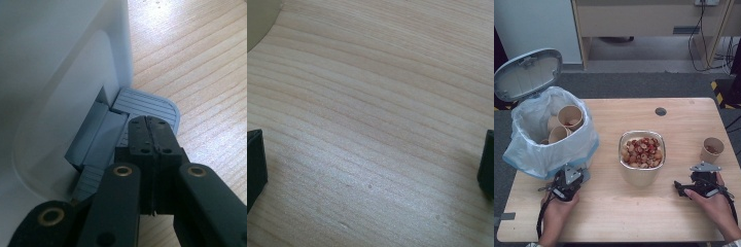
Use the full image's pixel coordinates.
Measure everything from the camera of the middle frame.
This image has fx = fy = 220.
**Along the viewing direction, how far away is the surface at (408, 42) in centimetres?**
Estimated at 13.6 cm.

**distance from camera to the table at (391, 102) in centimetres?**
Its depth is about 11.6 cm.

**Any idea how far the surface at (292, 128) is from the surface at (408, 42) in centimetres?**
Straight line: 8.4 cm.

